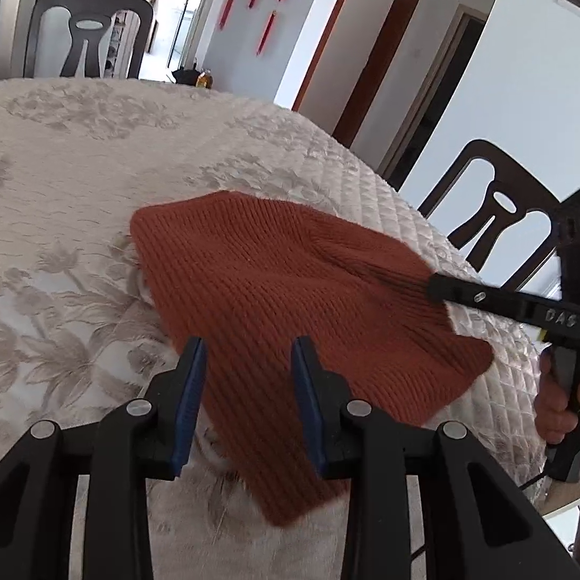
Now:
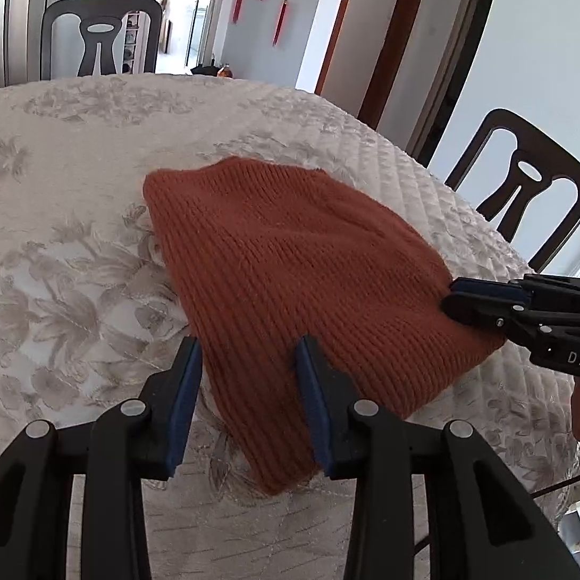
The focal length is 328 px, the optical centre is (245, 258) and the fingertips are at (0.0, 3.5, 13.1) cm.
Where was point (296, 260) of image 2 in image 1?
[287, 304]
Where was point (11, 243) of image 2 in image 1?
out of view
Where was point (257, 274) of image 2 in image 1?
[249, 317]
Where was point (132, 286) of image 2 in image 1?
[122, 327]
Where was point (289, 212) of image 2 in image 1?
[277, 255]
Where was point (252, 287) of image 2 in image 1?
[246, 330]
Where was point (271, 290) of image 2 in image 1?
[265, 333]
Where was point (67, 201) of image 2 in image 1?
[51, 223]
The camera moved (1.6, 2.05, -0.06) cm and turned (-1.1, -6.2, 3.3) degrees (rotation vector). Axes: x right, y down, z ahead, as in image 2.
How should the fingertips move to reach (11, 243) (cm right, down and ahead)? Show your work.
Same point in image 1: out of view, so can't triangulate
Estimated depth ≈ 16.5 cm
Right of the camera ≈ -14.5 cm
Down from the camera ≈ -0.9 cm
From the fingertips = (right, down, depth) - fingertips = (-14.5, -0.9, 16.5) - (0.0, 3.5, 13.1) = (-14.5, -4.4, 3.4) cm
Between the fingers? no
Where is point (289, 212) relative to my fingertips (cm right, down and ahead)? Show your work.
Same point in image 1: (277, 255)
Lens distortion: small
Without the rotation = (277, 255) rotated by (1.1, 6.2, -3.3) degrees = (313, 246)
Parallax in y = 246 - 212 = 34 px
Pixels from centre = 246 - 258 = -12 px
Depth = (focal length × move down - pixels from centre × move ahead) / parallax = (328 × 2.05 - (-12) × (-0.06)) / 34 = (672.4 - 0.72) / 34 = 671.68 / 34 = 19.8 cm
Right of the camera = (x - centre x) × depth / focal length = (289 - 245) × 19.8 / 328 = 2.7 cm
Down from the camera = (y - centre y) × depth / focal length = (212 - 258) × 19.8 / 328 = -2.8 cm
From the fingertips = (right, down, depth) - fingertips = (2.7, -2.8, 19.8) - (0.0, 3.5, 13.1) = (2.7, -6.3, 6.7) cm
Between the fingers? no
